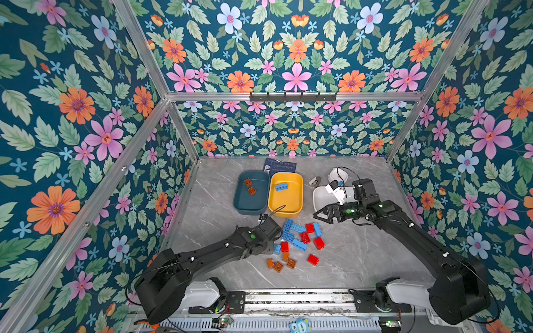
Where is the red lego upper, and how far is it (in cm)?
(310, 228), 92.7 cm
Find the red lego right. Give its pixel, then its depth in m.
(320, 244), 0.883 m
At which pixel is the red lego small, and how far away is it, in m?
(285, 244), 0.869 m
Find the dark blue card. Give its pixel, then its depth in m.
(272, 166), 1.166 m
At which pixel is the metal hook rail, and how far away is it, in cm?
(254, 96), 93.0 cm
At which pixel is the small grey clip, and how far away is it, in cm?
(315, 181), 107.8 cm
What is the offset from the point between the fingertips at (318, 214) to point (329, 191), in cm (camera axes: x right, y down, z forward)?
3.5, -9.0, -4.0
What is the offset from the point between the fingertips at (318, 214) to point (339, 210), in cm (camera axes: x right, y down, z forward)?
5.4, -3.0, -9.3
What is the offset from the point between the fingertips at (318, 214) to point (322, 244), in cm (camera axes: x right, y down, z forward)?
3.4, 14.9, 9.3
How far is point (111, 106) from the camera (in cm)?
67.1
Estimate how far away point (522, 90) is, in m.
0.57
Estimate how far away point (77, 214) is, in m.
0.55
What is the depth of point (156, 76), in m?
0.87
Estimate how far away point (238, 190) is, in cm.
100.3
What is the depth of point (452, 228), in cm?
82.3
